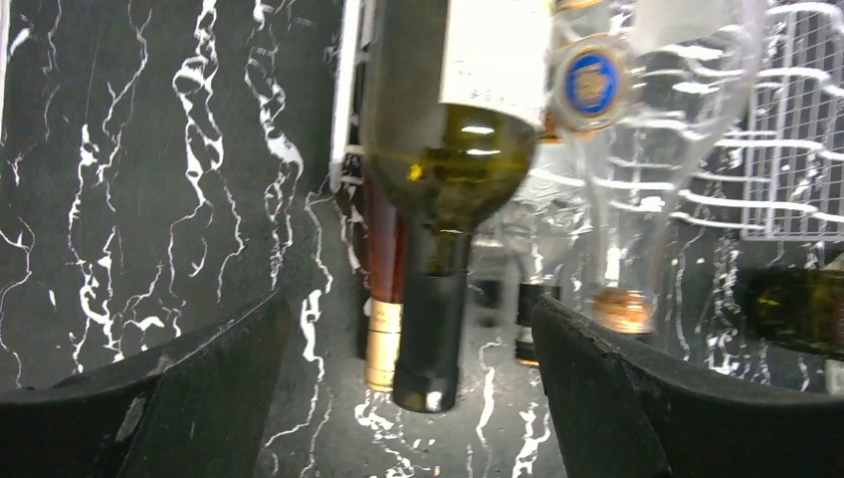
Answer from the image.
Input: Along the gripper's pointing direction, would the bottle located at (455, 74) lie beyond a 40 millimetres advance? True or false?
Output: True
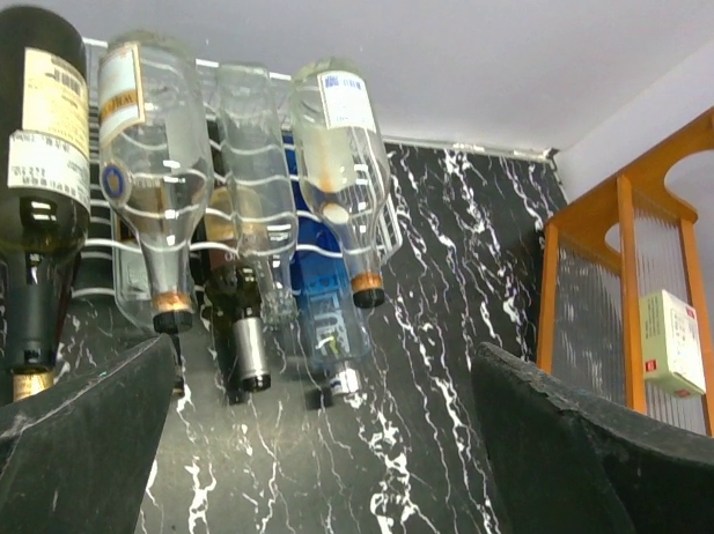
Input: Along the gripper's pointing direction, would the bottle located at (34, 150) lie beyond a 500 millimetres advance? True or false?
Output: False
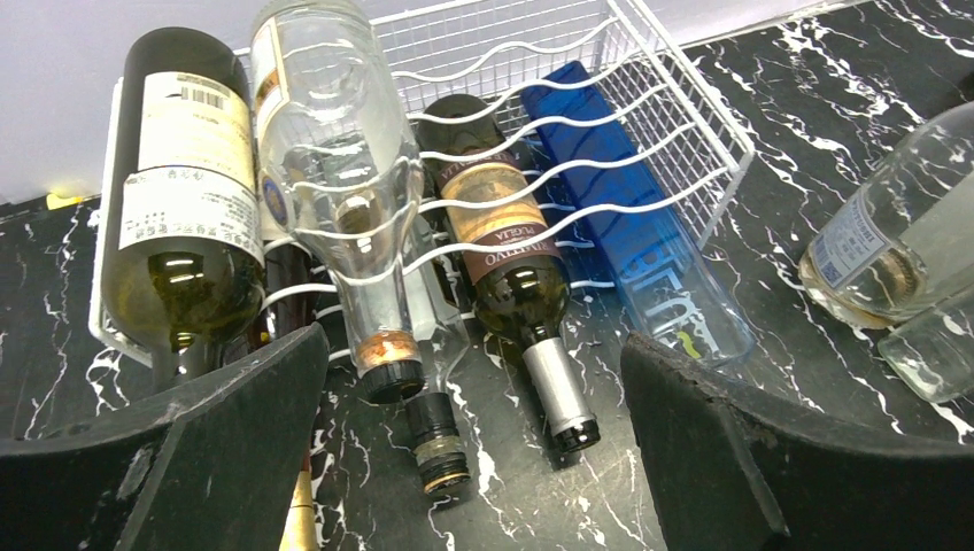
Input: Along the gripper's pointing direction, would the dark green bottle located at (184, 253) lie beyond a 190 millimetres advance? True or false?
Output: False
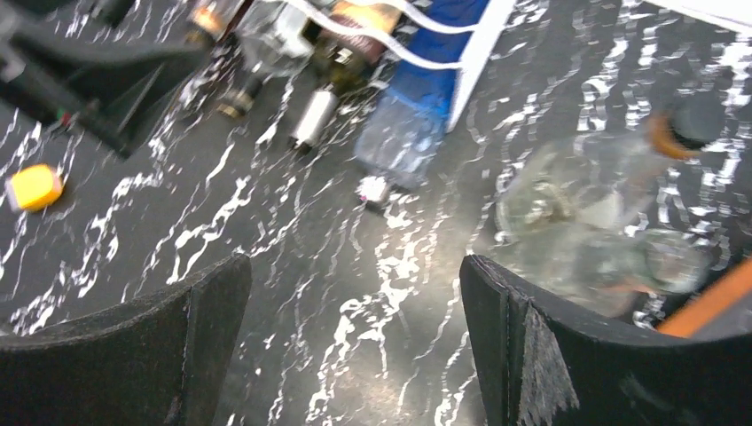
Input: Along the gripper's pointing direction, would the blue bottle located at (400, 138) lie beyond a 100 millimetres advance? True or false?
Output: True
